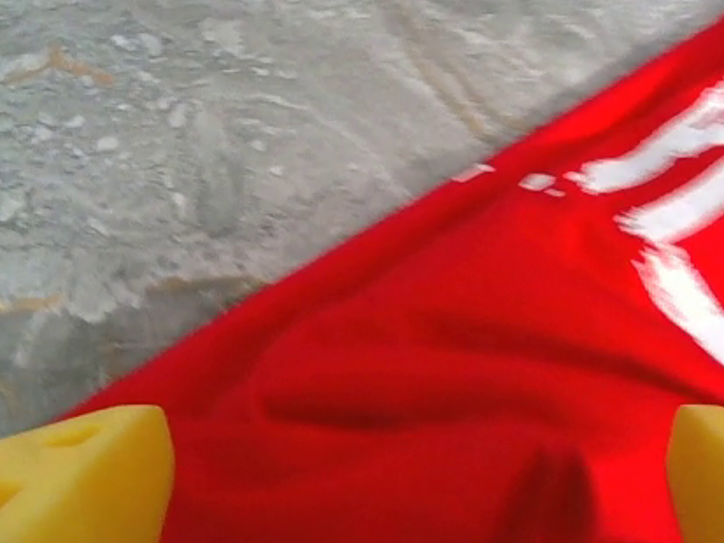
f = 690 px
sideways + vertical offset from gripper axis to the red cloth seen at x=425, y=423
Right: 2mm and down: 27mm
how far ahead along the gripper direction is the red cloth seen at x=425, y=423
Around 31mm
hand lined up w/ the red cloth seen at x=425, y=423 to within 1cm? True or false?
False
